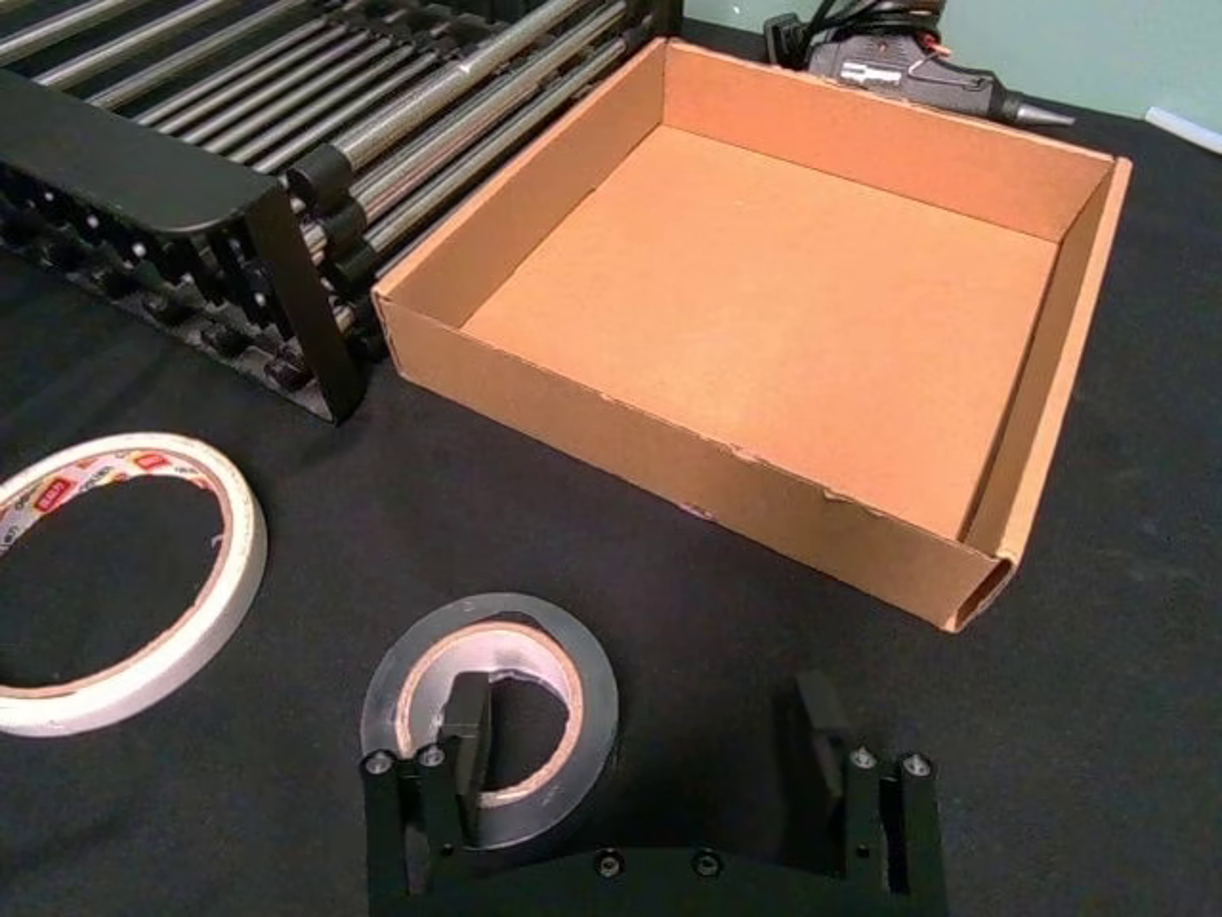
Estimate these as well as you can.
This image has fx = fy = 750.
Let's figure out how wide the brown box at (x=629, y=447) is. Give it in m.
0.20 m

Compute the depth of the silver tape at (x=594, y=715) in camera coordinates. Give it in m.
0.18 m

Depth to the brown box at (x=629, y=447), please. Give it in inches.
9 in

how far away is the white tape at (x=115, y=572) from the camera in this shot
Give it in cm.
22 cm

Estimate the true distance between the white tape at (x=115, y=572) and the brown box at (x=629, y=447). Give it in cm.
16 cm

